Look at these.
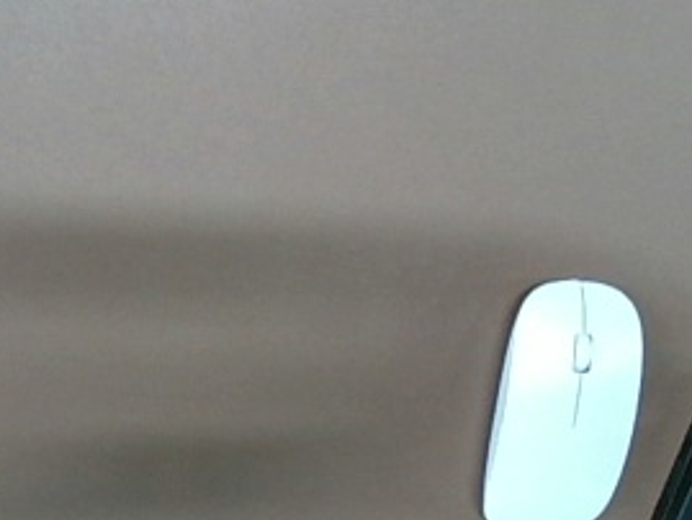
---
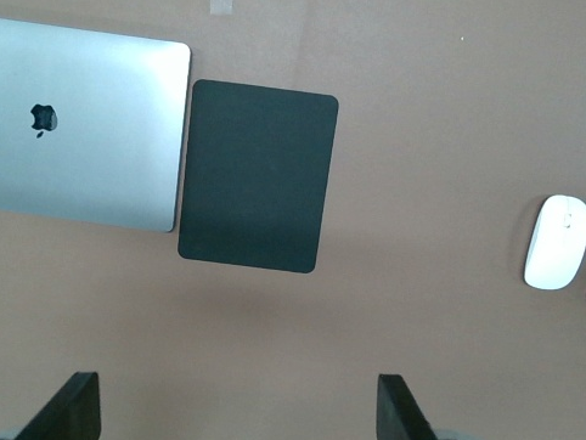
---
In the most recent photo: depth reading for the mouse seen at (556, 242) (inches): 21.5
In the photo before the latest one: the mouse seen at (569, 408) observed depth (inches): 16.2
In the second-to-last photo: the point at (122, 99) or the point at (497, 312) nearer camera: point at (122, 99)
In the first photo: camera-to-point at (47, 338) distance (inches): 14.7
